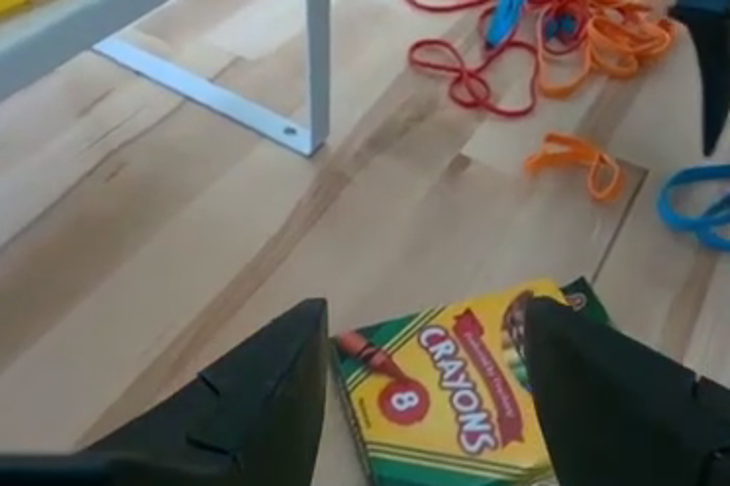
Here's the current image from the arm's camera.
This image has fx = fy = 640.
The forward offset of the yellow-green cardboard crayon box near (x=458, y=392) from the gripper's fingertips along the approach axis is 95 mm.
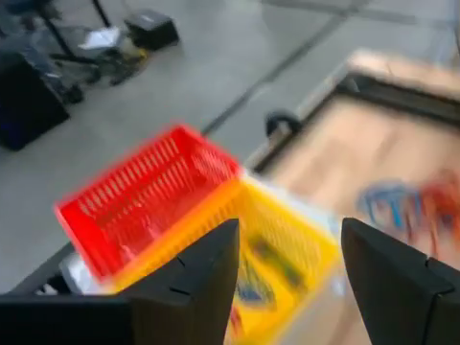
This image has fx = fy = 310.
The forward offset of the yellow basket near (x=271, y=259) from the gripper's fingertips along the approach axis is 133 mm.
